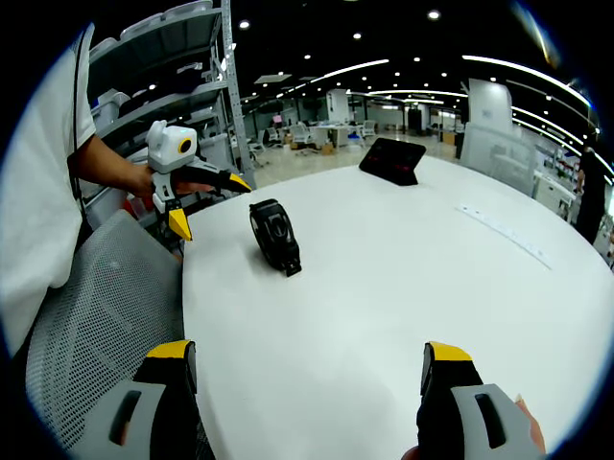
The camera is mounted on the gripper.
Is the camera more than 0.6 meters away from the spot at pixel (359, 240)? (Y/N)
N

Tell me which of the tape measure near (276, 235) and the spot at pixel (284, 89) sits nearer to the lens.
the tape measure near (276, 235)

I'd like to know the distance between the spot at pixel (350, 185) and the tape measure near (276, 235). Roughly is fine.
approx. 0.3 meters

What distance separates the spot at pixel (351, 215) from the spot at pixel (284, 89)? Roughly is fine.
approx. 6.6 meters

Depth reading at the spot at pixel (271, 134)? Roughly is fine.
approx. 5.3 meters

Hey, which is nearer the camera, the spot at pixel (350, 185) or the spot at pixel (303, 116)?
the spot at pixel (350, 185)

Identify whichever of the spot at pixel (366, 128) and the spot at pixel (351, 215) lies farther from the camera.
the spot at pixel (366, 128)

